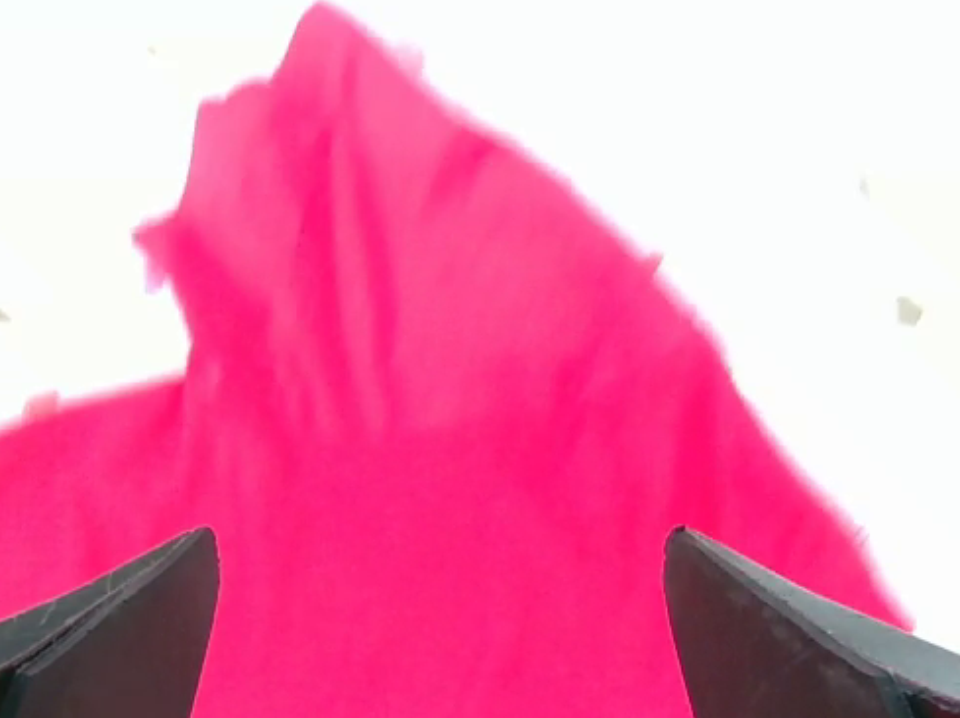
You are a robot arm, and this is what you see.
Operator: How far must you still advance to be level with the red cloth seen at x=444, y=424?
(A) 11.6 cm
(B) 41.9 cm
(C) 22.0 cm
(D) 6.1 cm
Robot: (A)
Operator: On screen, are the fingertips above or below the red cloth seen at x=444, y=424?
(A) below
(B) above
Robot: (A)
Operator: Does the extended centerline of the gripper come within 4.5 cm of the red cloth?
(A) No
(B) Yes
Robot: (A)
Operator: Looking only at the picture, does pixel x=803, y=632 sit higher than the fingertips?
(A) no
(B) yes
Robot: (A)
